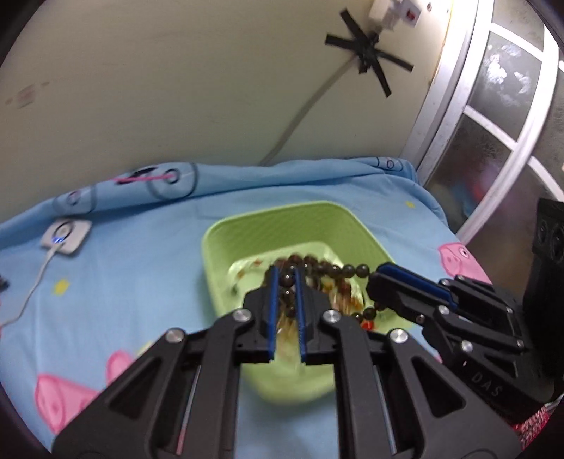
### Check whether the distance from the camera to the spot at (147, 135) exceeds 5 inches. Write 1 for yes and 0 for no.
1

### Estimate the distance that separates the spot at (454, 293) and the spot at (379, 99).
The spot at (454, 293) and the spot at (379, 99) are 14.9 inches apart.

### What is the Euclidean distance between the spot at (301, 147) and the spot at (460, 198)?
The estimated distance from the spot at (460, 198) to the spot at (301, 147) is 18.1 inches.

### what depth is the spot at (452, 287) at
As far as I can tell, the spot at (452, 287) is 4.5 inches from the camera.

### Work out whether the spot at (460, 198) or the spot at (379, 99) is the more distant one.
Comparing how far the spot at (460, 198) and the spot at (379, 99) are from the camera, the farther is the spot at (460, 198).

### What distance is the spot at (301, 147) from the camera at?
The spot at (301, 147) sits 13.9 inches from the camera.

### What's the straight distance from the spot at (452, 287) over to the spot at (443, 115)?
The distance of the spot at (452, 287) from the spot at (443, 115) is about 20.4 inches.

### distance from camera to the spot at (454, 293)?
The spot at (454, 293) has a depth from the camera of 4.3 inches.

